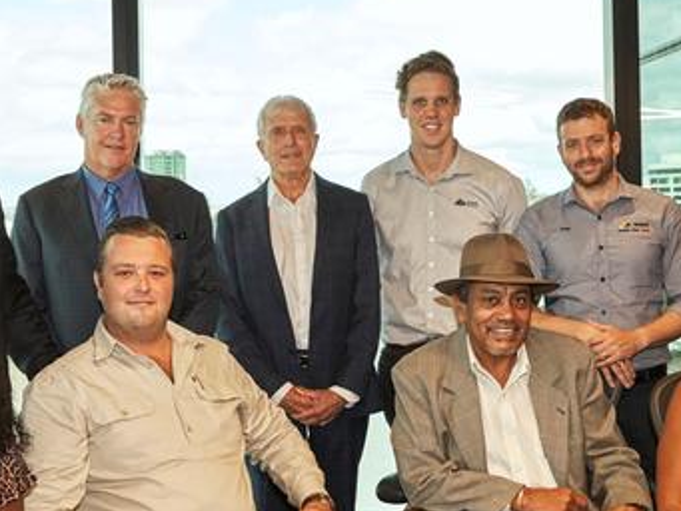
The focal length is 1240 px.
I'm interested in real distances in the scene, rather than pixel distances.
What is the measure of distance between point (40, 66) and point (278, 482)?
8.58ft

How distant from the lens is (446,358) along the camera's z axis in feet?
10.2

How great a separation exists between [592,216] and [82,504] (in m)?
1.94

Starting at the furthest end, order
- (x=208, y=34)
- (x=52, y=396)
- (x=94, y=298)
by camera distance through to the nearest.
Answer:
(x=208, y=34)
(x=94, y=298)
(x=52, y=396)

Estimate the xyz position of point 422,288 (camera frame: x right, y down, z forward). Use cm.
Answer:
(27, 11, 415)

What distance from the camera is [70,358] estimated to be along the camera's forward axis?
115 inches

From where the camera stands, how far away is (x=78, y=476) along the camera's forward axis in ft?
9.18

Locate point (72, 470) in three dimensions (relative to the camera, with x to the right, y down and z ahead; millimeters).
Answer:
(-609, 490, 2792)

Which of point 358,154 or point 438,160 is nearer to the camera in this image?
point 438,160

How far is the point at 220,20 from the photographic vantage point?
16.8 feet

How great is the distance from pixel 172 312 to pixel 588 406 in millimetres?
1369

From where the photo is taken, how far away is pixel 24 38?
508 cm

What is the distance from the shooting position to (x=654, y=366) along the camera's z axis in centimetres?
402

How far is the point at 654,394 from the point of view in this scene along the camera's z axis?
3.26 meters

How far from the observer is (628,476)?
9.80 ft

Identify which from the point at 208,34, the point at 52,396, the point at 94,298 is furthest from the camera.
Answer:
the point at 208,34

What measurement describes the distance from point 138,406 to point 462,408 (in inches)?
30.8

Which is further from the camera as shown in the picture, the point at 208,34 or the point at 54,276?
the point at 208,34

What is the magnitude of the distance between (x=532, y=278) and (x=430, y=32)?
2.42 m

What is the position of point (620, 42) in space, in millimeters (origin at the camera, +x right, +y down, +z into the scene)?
(1157, -884, 5231)

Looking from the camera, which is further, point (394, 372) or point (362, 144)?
point (362, 144)

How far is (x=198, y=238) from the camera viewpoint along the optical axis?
13.0 feet

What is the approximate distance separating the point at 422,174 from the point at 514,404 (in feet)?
4.32
